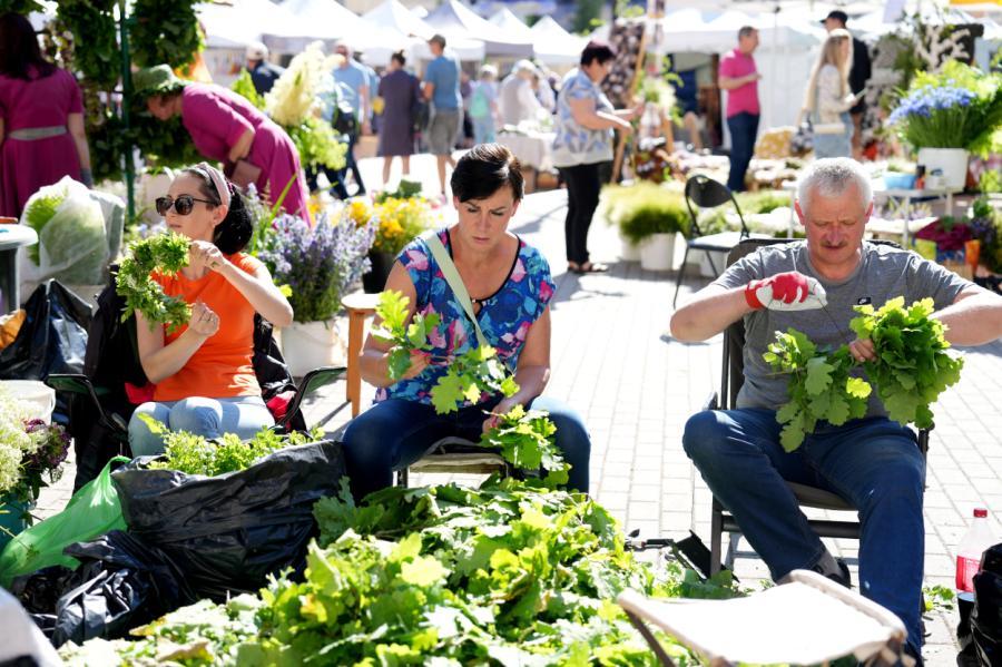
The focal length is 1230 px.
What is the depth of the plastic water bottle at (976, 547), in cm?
374.4
